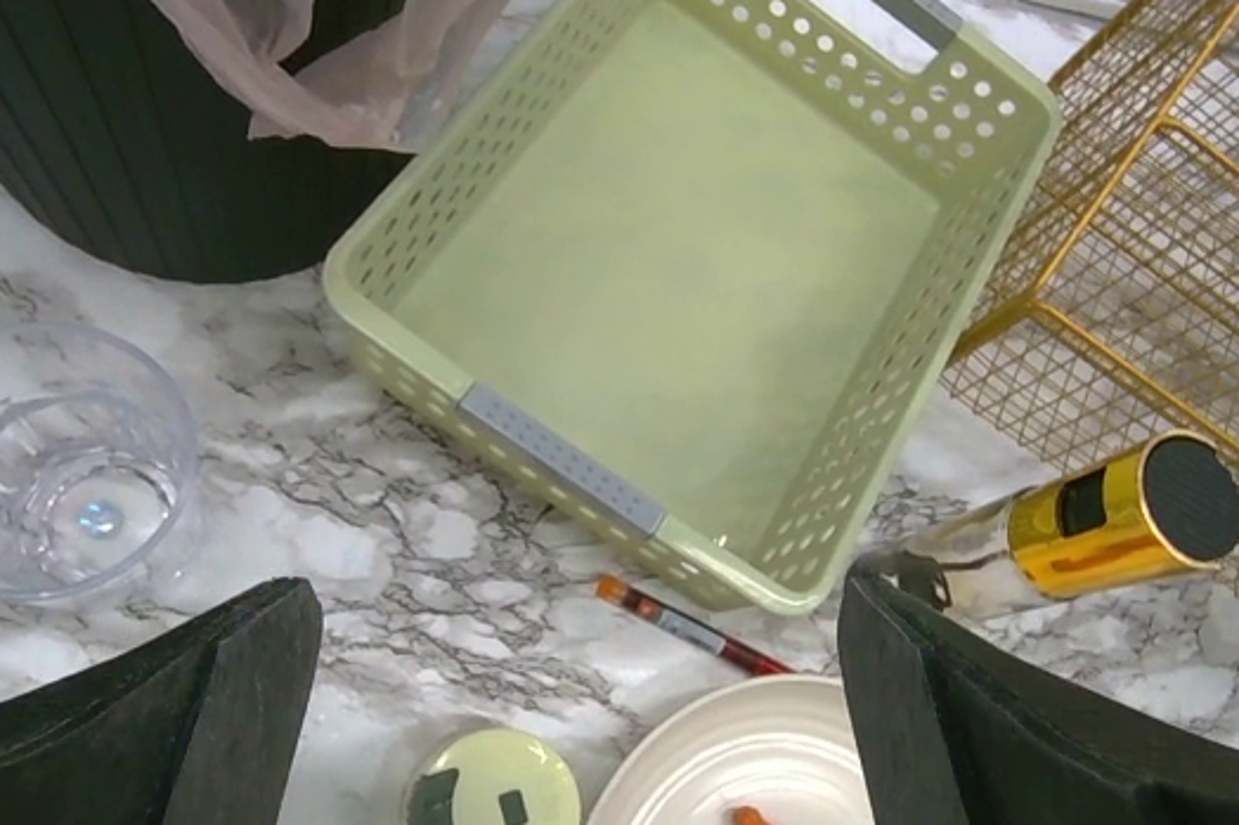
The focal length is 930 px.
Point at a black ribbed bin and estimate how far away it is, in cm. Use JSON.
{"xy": [55, 67], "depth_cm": 24.8}
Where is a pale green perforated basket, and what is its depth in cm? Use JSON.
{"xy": [675, 275], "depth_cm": 44.3}
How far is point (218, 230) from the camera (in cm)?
33.7
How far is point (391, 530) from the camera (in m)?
0.38
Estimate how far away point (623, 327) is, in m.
0.43
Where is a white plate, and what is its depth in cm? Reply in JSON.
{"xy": [764, 745], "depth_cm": 38.6}
